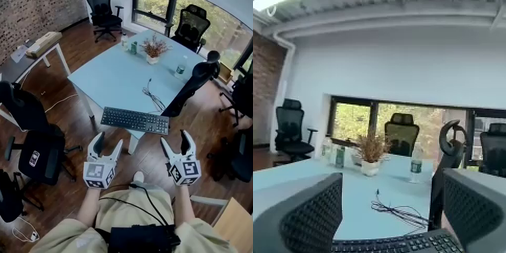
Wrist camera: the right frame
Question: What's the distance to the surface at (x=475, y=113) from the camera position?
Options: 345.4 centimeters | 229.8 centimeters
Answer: 229.8 centimeters

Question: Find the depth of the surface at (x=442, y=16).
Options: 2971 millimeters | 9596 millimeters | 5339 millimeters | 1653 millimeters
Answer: 1653 millimeters

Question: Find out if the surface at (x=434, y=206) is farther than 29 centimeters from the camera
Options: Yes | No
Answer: Yes

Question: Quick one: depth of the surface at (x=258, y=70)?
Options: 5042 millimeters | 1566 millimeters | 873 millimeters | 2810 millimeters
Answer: 2810 millimeters

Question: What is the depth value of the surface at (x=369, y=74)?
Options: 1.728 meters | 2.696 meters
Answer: 2.696 meters

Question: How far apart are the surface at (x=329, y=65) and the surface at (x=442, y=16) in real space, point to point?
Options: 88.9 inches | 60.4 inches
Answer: 88.9 inches

